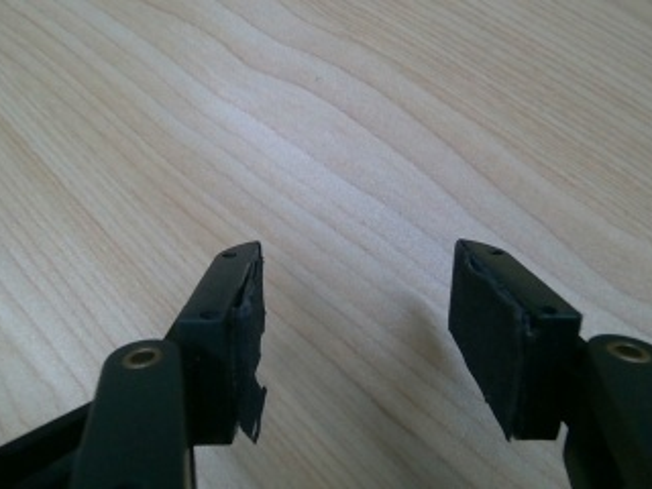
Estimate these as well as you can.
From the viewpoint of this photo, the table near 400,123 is 141 mm away.
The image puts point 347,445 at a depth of 106 mm.
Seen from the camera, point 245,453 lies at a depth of 105 mm.
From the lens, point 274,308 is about 119 mm away.
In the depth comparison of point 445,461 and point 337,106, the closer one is point 445,461.
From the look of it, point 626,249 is 125 mm from the camera.
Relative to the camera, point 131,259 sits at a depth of 123 mm.
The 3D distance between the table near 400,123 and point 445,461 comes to 97 mm.
